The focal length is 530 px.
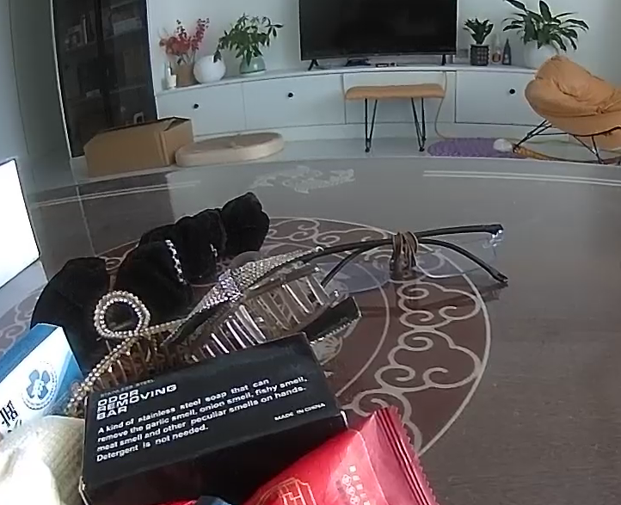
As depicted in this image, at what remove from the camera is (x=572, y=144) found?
222.2 centimetres

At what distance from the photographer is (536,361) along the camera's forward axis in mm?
242

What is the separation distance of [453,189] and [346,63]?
2.671 m

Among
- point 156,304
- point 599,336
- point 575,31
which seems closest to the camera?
point 599,336

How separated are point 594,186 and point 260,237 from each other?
336mm

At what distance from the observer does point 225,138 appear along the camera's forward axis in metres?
3.051

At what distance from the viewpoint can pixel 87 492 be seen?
164 millimetres

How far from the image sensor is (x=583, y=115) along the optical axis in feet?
5.560

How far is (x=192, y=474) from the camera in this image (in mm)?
171

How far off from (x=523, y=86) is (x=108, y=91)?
2.595 m

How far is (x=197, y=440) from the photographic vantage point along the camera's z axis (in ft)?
0.585

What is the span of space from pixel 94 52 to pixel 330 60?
5.395 feet

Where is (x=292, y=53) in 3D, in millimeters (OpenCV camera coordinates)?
(-166, -1178, 3014)

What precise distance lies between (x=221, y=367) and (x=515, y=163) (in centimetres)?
45.7

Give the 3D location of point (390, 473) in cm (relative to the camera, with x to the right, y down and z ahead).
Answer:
(2.6, 7.8, 17.4)

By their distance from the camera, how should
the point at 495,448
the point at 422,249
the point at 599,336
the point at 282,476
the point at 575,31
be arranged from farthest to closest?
the point at 575,31 > the point at 422,249 > the point at 599,336 > the point at 495,448 > the point at 282,476

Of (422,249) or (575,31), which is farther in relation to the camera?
(575,31)

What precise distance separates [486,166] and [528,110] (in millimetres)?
2374

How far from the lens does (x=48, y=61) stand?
3.396m

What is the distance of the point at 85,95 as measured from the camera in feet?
11.045

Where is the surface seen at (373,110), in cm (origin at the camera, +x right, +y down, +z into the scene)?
(31.2, -78.2, 283.6)

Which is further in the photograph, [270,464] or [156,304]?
[156,304]

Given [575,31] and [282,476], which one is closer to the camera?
[282,476]
